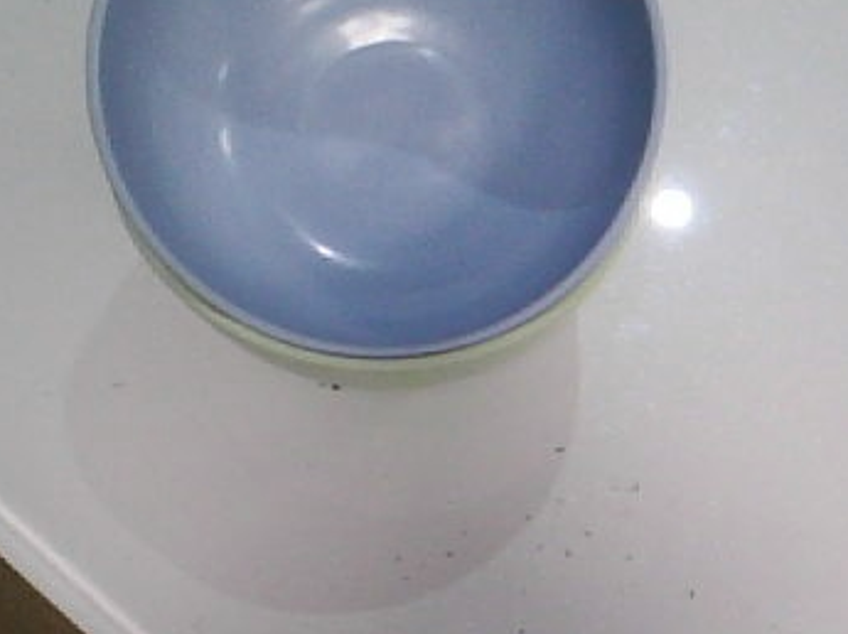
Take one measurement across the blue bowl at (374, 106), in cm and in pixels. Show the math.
Real size ≈ 13.0 cm
Edge pixels: (94, 125), (655, 125)
Size in pixels = 655 − 94 = 561 px
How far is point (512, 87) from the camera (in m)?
0.34
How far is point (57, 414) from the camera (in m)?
0.33
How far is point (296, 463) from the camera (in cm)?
33.0
